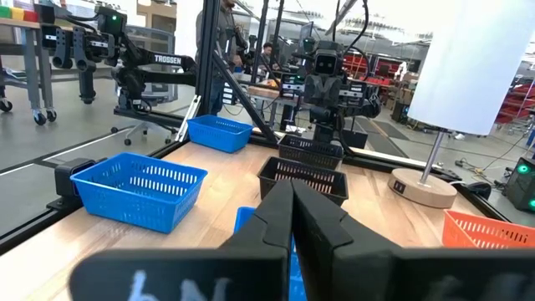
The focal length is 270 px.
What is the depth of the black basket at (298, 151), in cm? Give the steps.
Physical size ≈ 16.3 cm
Edges: (278, 145), (341, 159)
Apparent size = √((341 - 278)² + (159 - 145)²) = 65 px
Distance = focal length · physical size / apparent size = 270 · 16.3 / 65 = 67.7 cm
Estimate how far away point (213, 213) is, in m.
0.427
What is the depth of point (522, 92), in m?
4.000
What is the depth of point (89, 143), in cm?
242.7
